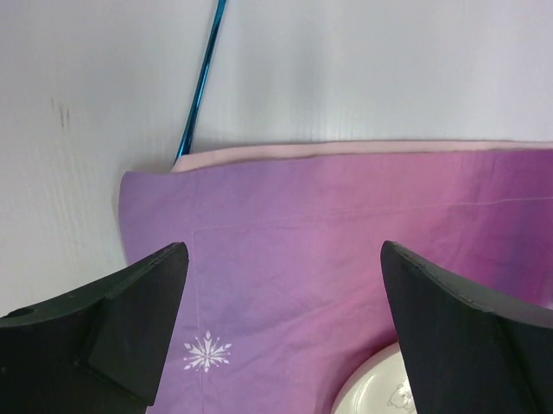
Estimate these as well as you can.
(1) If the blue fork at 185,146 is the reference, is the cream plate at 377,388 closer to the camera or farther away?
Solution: farther
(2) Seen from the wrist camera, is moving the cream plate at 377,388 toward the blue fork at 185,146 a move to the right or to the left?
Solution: left
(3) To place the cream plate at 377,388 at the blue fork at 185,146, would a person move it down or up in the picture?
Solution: up
